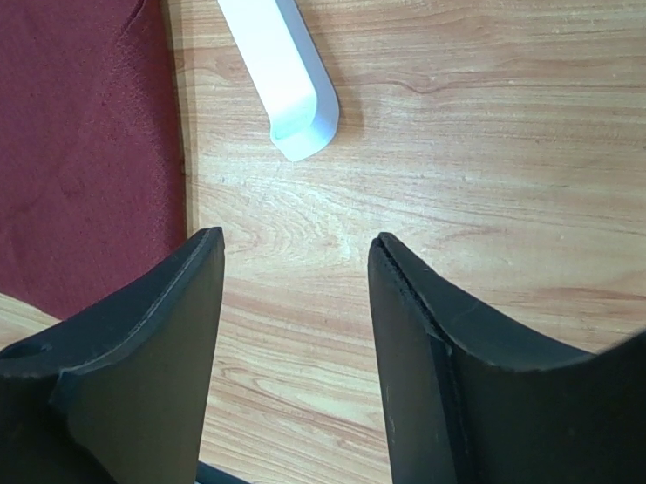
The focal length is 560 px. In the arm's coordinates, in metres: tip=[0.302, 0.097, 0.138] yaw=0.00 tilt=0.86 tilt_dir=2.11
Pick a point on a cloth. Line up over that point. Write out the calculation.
Cloth: pixel (29, 194)
Spot straight below the gripper: (439, 170)
Offset right in the image ~ -0.316 m
Offset up in the image ~ -0.044 m
Image right, in the arm's axes = (cos(yaw), sin(yaw)) = (cos(0.00), sin(0.00)) = (1.000, 0.000)
Image up, in the arm's axes = (-sin(yaw), cos(yaw)) = (0.000, 1.000)
Move = offset right * image right + offset up * image up = -0.316 * (1.000, 0.000) + (-0.044) * (0.000, 1.000) = (-0.316, -0.044) m
New position = tip + move = (0.302, 0.097) + (-0.316, -0.044) = (-0.014, 0.053) m
Distance to move = sqrt((-0.316)**2 + (-0.044)**2) = 0.319 m
Already lined up (within 0.02 m)? 0.319 >= 0.02, so no
